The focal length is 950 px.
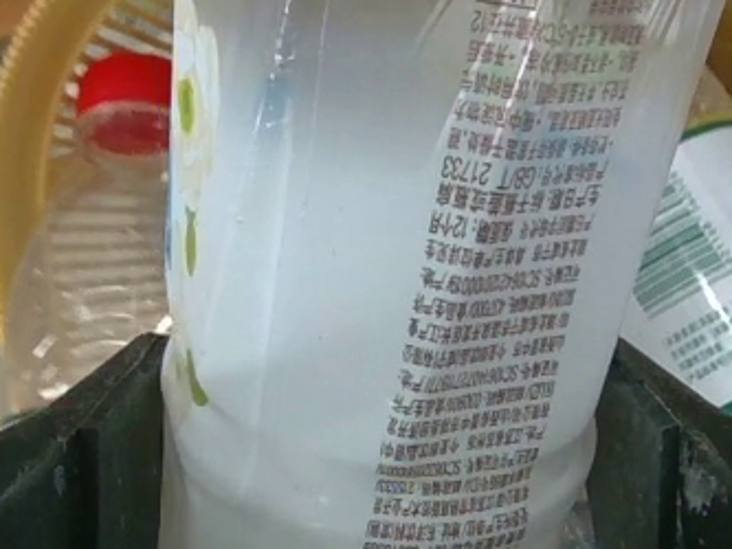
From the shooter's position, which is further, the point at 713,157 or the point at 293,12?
the point at 713,157

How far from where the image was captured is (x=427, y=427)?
10.2 cm

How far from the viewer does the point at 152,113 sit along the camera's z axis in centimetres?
25.8

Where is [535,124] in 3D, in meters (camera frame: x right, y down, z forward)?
(0.016, -0.014, 0.090)

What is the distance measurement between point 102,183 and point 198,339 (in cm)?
16.5

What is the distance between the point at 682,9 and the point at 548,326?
0.116 ft

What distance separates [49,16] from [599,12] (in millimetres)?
190

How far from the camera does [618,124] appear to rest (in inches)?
3.72

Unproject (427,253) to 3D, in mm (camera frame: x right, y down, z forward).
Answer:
(6, -2, 93)

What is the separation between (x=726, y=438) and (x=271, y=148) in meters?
0.055

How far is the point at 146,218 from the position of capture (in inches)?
10.11

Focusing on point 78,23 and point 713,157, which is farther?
point 78,23

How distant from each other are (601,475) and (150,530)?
0.058m

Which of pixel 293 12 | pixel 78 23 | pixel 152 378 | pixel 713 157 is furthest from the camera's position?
pixel 78 23

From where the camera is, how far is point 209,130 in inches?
3.83

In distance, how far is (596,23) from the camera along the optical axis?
0.088 meters

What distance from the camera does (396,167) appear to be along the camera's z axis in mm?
90

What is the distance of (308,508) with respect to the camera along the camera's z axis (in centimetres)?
10.6

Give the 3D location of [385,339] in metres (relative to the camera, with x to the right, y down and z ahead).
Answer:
(0.002, 0.007, 0.097)

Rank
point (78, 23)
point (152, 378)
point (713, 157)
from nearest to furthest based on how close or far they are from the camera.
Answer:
point (152, 378)
point (713, 157)
point (78, 23)

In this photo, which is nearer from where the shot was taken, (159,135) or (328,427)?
(328,427)

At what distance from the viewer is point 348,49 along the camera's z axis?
0.087 meters
